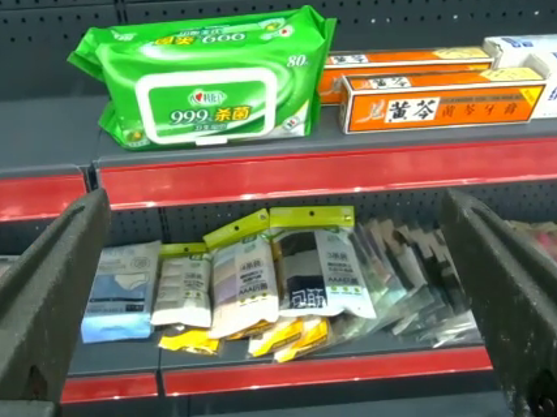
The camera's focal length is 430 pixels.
Compute the norm of the vector from the spot at [0, 20] to the spot at [352, 14]. Measure in centimeters. Just the number. 47.9
Give me the direct distance from the green wipes pack seen at [201, 81] to the spot at [305, 301]. Measure in centimeters. Just the number. 42.0
i need the depth for the green wipes pack seen at [201, 81]
Measure in centimeters. Just the number. 34.2
Looking at this photo, would you say the spot at [0, 20] is nearer to the camera than the spot at [367, 215]? Write 1 for yes and 0 for no. 1
Out of the spot at [180, 176] and the spot at [305, 301], which one is the farther away? spot at [305, 301]
i need the depth for the spot at [248, 172]
Measure in centimeters. Just the number. 39.9
camera to the spot at [352, 14] distance pls
Measure in centimeters. Just the number. 62.3
Say how far the spot at [248, 172] is from the spot at [132, 145]. Measure in centimeters. Just the number. 11.0
